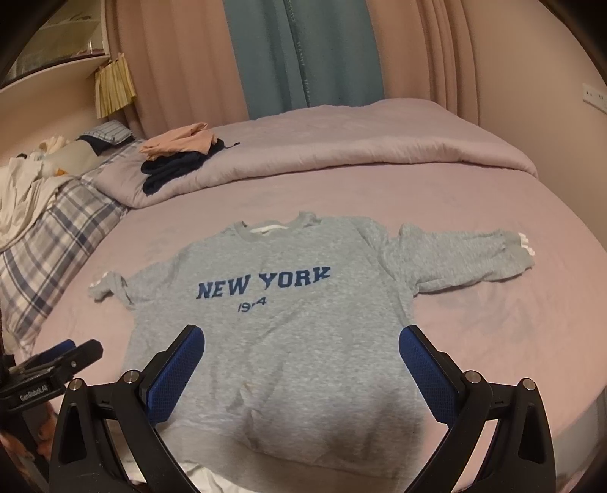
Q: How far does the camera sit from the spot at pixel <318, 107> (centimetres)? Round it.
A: 109 cm
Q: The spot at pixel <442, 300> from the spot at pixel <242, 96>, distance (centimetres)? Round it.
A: 148 cm
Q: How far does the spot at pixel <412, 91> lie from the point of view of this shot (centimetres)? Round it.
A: 101 cm
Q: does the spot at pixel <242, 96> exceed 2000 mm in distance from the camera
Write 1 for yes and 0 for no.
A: 0
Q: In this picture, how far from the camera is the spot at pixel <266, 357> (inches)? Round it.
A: 10 in
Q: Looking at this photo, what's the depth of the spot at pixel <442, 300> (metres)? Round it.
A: 0.27 m
